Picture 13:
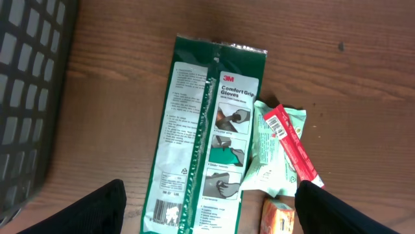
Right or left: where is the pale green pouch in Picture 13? right
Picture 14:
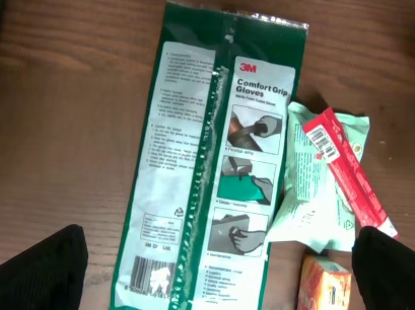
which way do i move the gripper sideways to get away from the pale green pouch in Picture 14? left
